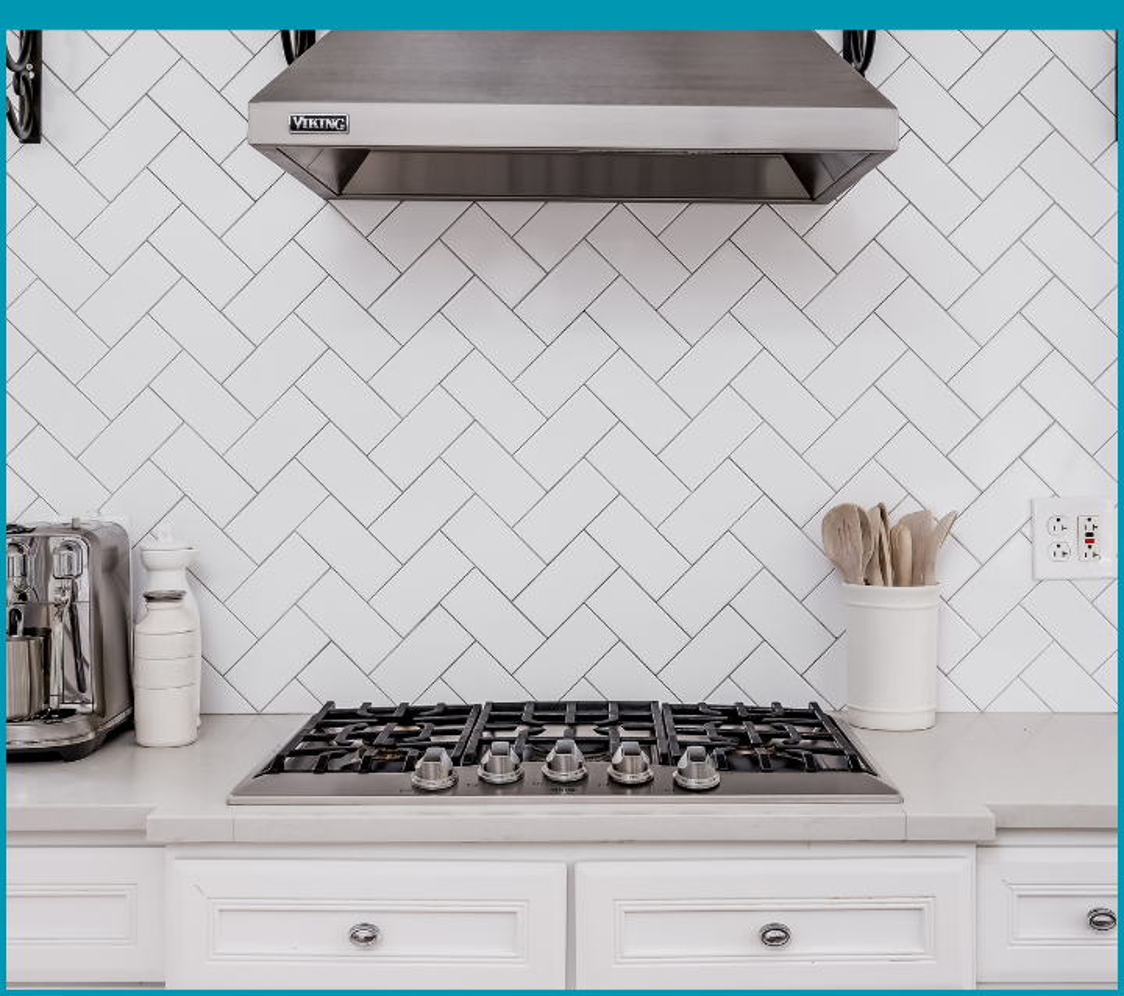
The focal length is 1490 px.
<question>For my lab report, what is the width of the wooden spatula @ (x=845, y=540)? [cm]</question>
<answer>5.2 cm</answer>
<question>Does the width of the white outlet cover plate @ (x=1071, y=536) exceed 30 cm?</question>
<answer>no</answer>
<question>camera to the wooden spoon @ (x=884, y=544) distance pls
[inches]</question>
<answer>81.8 in</answer>
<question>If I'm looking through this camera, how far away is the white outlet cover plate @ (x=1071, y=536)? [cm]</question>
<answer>220.3 cm</answer>
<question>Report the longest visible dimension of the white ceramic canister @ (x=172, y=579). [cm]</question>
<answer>28.1 cm</answer>
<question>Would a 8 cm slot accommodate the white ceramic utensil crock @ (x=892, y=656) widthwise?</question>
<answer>no</answer>
